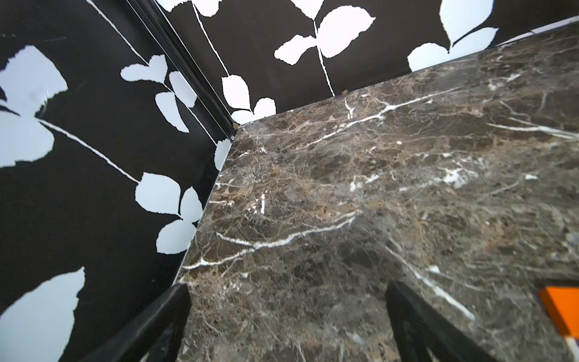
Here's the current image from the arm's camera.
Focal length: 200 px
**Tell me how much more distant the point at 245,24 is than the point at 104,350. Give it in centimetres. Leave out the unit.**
33.8

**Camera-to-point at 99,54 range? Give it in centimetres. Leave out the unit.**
31.3

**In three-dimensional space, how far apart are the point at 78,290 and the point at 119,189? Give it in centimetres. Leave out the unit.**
13.4

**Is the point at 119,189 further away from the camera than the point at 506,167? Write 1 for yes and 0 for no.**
1

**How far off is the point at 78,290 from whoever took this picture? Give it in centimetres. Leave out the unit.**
25.8

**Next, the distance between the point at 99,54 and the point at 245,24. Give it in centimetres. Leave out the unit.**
25.5

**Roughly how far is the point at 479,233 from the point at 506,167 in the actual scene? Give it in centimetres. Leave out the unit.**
8.8

